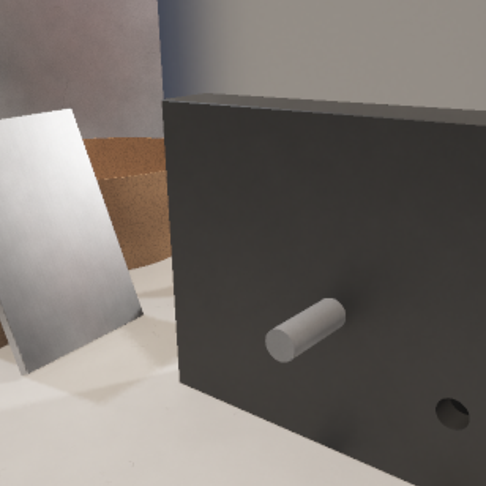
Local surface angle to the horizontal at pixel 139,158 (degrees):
85°
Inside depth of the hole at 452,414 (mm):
14 mm
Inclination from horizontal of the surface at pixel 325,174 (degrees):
90°
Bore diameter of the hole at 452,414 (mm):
14 mm
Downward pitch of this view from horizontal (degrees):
19°
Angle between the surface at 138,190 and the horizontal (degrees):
88°
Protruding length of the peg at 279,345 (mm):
38 mm
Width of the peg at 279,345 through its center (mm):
14 mm
